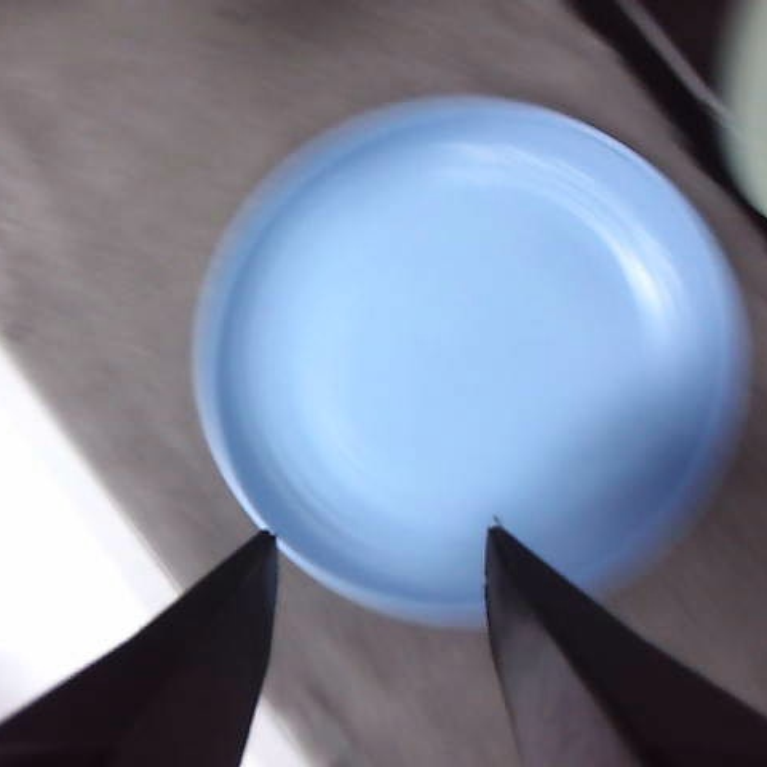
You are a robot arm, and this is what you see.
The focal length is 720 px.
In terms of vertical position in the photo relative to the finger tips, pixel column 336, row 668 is further down.
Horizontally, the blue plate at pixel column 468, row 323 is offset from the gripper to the right.
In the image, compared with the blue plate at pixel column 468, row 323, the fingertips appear lower.
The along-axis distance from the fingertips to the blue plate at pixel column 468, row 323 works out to 176 mm.
